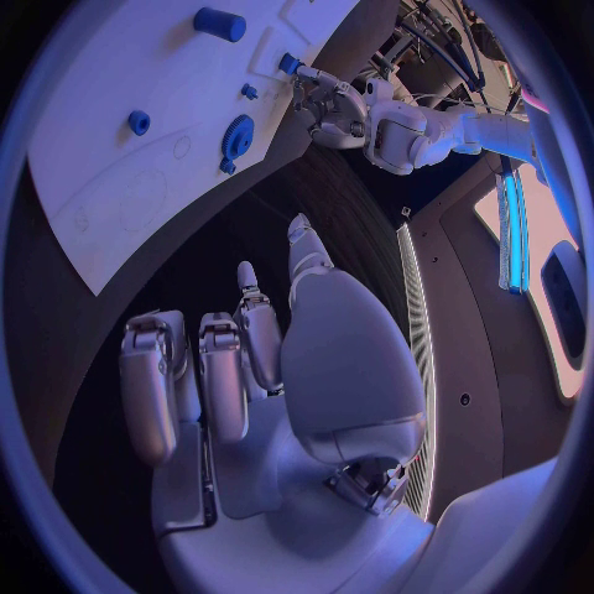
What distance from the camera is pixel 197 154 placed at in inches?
6.64

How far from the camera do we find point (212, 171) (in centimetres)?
21.9

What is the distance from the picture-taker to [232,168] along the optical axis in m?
0.231

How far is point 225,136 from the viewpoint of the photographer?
0.190 metres
